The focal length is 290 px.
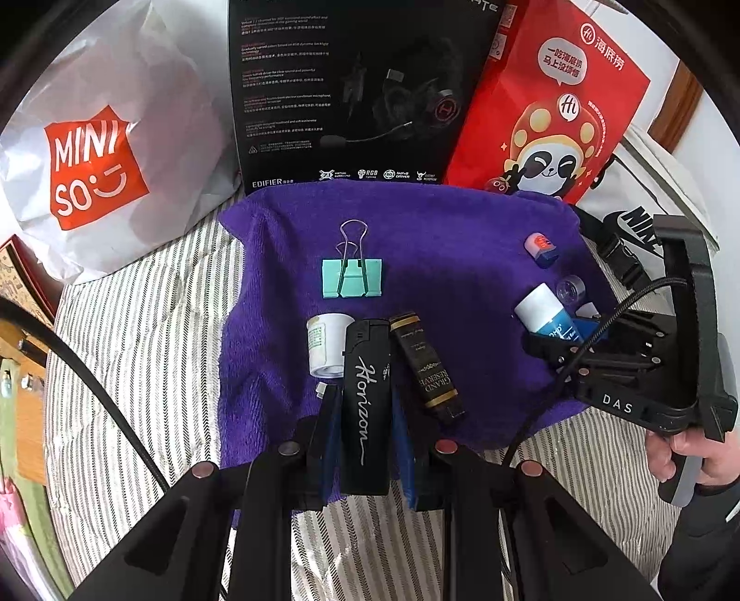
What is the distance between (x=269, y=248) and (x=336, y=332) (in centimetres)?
7.7

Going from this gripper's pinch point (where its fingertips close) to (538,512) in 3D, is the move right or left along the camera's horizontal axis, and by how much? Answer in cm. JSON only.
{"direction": "right", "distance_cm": 4.3}

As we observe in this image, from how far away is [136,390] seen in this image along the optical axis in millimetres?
150

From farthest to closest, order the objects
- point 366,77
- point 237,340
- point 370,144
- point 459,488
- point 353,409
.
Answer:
point 370,144 > point 366,77 > point 237,340 > point 353,409 > point 459,488

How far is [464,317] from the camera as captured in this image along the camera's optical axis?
0.677 feet

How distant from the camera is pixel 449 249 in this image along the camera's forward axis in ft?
0.78

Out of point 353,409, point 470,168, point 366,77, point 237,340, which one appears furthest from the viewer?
point 470,168

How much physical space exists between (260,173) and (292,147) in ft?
0.13

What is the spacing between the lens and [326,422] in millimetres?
94

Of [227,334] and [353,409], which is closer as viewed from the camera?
[353,409]

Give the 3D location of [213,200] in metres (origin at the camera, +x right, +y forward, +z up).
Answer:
(-0.141, 0.220, 0.112)

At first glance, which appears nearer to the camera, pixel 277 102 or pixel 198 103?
pixel 198 103

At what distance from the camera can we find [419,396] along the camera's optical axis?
0.560 feet

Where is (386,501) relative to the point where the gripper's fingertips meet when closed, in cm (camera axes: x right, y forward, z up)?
(1.3, 1.5, -7.4)

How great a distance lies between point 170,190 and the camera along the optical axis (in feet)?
0.53

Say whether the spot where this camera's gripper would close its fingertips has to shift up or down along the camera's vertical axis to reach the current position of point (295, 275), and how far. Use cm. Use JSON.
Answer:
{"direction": "up", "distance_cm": 6.7}

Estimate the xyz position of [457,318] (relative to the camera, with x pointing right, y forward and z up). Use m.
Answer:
(0.069, 0.205, 0.002)

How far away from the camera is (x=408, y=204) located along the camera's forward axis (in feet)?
0.76

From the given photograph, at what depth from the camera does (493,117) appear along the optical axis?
0.634ft

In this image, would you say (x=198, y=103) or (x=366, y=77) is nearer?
(x=198, y=103)

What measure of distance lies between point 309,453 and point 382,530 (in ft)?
0.35

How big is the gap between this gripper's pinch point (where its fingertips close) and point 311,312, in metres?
0.08

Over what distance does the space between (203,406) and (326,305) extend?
4.28 inches

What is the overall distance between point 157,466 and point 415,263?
0.24 meters

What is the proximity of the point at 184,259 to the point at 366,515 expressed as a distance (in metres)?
0.24

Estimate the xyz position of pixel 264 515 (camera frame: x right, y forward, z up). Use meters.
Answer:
(-0.024, 0.052, -0.045)

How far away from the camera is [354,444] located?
0.11 meters
